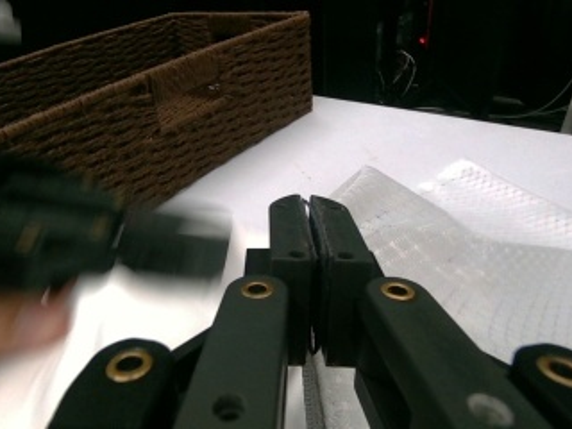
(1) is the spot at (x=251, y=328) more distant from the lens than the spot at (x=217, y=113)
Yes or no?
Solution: no
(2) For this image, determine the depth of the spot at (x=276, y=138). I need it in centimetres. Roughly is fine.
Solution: ~46cm
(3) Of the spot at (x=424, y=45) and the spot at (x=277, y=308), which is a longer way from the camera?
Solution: the spot at (x=424, y=45)
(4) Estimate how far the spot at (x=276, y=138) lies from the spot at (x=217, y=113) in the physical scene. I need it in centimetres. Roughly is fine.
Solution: ~9cm
